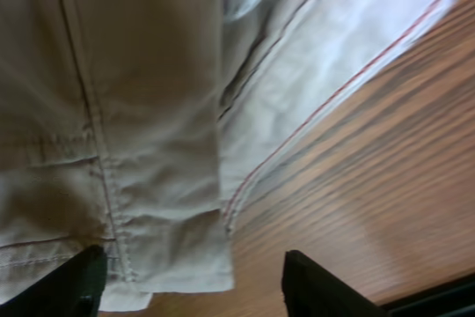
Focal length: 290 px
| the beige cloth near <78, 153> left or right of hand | left |
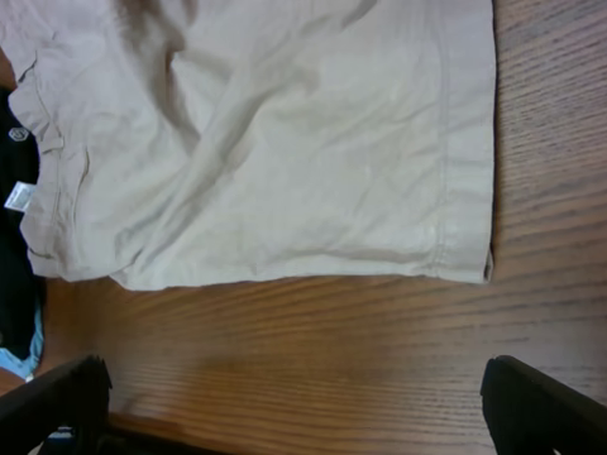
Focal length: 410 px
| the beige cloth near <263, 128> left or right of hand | left |
